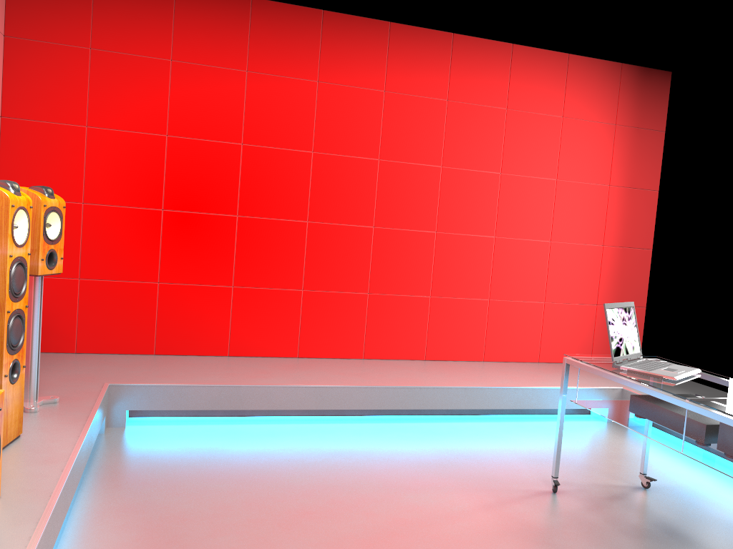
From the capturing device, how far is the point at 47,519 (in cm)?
195

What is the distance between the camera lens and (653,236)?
5417 millimetres

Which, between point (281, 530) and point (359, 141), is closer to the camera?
point (281, 530)

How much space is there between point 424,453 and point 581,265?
2.47 m

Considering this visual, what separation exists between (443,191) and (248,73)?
5.45 ft

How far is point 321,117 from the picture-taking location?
4.55 m

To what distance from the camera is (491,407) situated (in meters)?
4.23

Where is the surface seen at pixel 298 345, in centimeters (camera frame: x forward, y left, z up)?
(465, 50, -52)

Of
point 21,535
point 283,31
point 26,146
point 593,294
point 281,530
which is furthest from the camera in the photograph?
point 593,294

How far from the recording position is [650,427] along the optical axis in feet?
8.85

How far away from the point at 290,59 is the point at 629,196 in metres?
2.99

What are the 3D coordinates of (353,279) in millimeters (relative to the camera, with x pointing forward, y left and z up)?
(4718, 98, -35)

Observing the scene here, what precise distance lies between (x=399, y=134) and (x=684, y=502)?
9.84ft

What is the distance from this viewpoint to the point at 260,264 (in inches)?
178

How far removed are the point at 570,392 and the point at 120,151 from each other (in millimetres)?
3458

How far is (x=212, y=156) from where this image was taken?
436cm

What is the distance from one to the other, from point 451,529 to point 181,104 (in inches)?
125

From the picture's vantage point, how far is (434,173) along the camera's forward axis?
482cm

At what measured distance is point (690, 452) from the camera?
2386 mm

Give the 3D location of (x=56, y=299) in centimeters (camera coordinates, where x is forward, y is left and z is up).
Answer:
(417, 204, -16)

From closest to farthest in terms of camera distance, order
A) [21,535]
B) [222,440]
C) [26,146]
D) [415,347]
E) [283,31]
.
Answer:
[21,535], [222,440], [26,146], [283,31], [415,347]

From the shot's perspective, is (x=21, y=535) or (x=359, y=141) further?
(x=359, y=141)

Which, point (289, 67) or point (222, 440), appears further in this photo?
point (289, 67)
